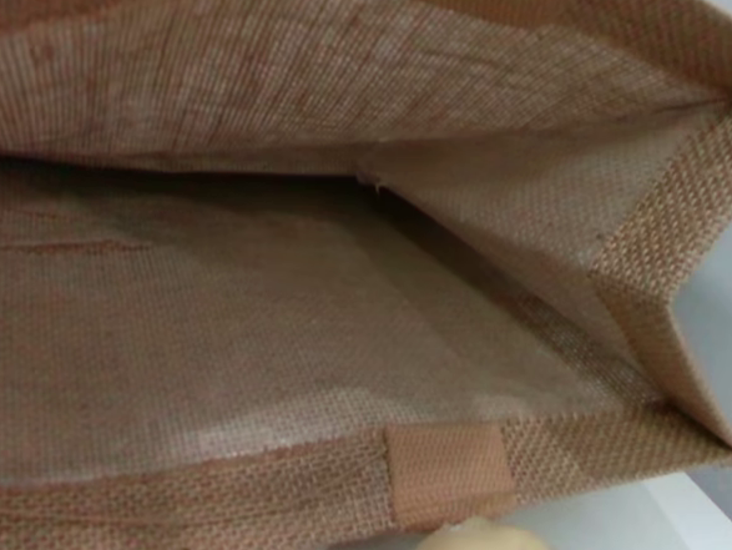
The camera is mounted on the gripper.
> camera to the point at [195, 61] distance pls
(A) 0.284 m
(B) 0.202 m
B
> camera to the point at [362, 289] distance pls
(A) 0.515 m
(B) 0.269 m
B
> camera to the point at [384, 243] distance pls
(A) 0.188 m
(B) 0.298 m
B
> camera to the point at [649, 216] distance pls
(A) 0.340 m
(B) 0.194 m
B
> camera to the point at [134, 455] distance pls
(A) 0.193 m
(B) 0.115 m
A
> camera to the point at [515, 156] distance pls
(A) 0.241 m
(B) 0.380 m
A
